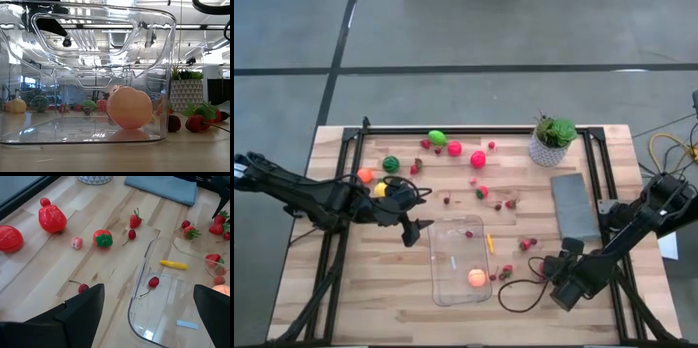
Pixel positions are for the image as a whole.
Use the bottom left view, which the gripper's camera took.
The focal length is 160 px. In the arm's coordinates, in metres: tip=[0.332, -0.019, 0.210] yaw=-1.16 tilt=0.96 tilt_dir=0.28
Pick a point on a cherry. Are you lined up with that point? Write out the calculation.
Cherry: pixel (153, 282)
Spot straight below the gripper: (121, 338)
Gap right in the image ≈ 0.060 m
Gap up in the image ≈ 0.106 m
Image right, in the arm's axes = (cos(yaw), sin(yaw)) = (cos(-1.16), sin(-1.16)) = (0.399, -0.917)
Image up, in the arm's axes = (-sin(yaw), cos(yaw)) = (0.917, 0.399)
Move = gap right * image right + gap up * image up = 0.060 * (0.399, -0.917) + 0.106 * (0.917, 0.399) = (0.121, -0.013) m
Goal = tip + move = (0.332, -0.019) + (0.121, -0.013) = (0.453, -0.032) m
Distance to move = sqrt(0.121^2 + (-0.013)^2) = 0.122 m
Lined up (within 0.02 m)? 0.122 >= 0.02, so no
